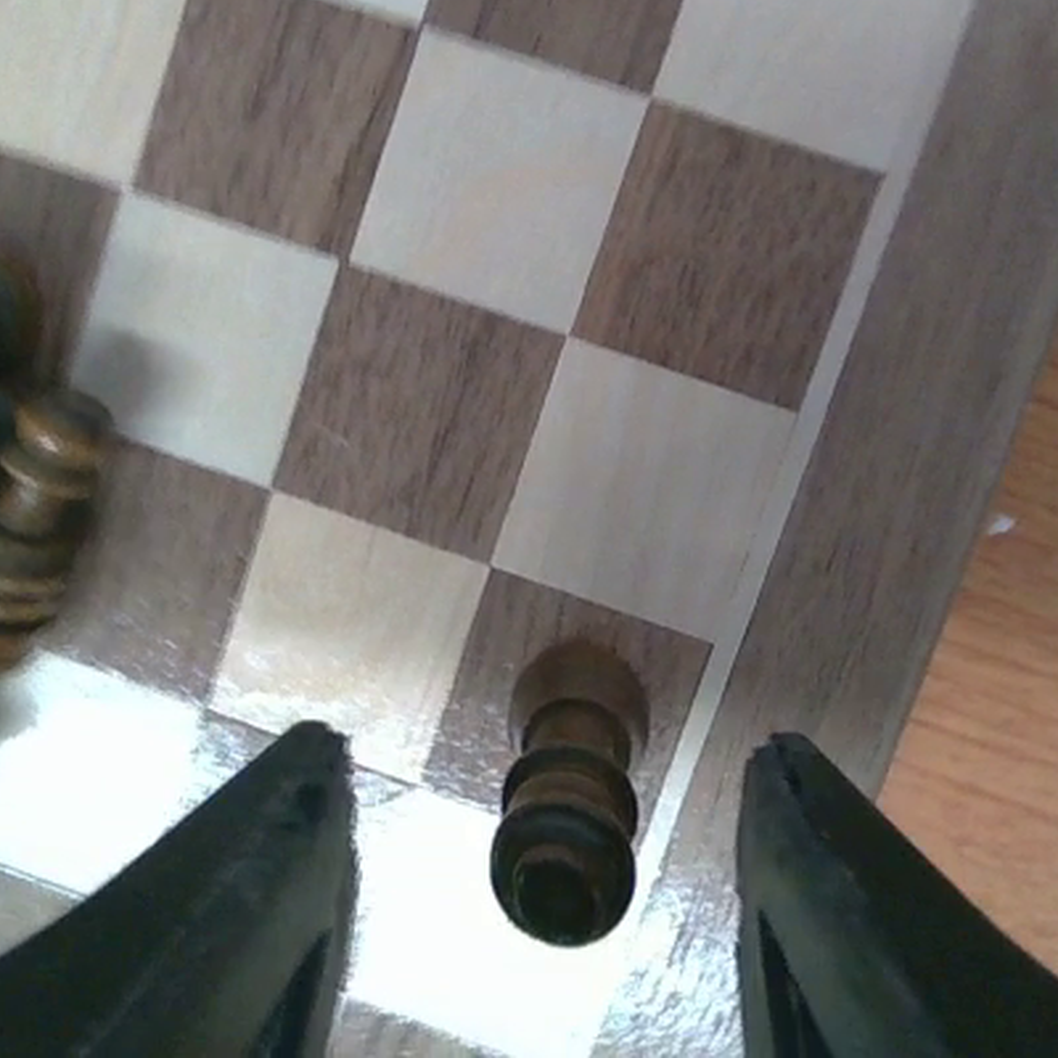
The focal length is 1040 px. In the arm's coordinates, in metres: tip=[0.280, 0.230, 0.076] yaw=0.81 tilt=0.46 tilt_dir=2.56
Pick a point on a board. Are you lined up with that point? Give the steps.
Board: pixel (490, 212)
Going straight down, the gripper lands at: (560, 771)
Offset right in the image ≈ -0.011 m
Offset up in the image ≈ 0.058 m
Image right, in the arm's axes = (cos(yaw), sin(yaw)) = (cos(0.81), sin(0.81)) = (0.689, 0.724)
Image up, in the arm's axes = (-sin(yaw), cos(yaw)) = (-0.724, 0.689)
Move = offset right × image right + offset up × image up = -0.011 × (0.689, 0.724) + 0.058 × (-0.724, 0.689) = (-0.050, 0.032) m
Target = tip + move = (0.280, 0.230) + (-0.050, 0.032) = (0.230, 0.262) m
Length of the move = √((-0.050)² + 0.032²) = 0.059 m
Lined up (within 0.02 m)? 0.059 ≥ 0.02, so no
